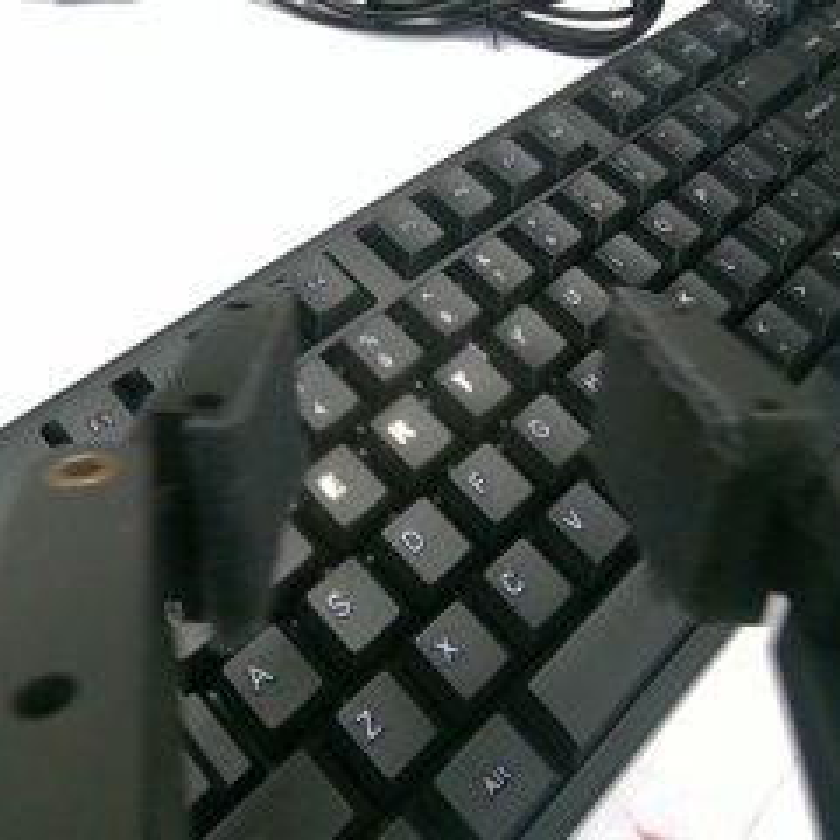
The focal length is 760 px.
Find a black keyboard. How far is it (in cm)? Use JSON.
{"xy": [813, 169], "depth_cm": 21.4}
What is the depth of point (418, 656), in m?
0.139
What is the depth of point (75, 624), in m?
0.060
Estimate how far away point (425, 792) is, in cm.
13.0
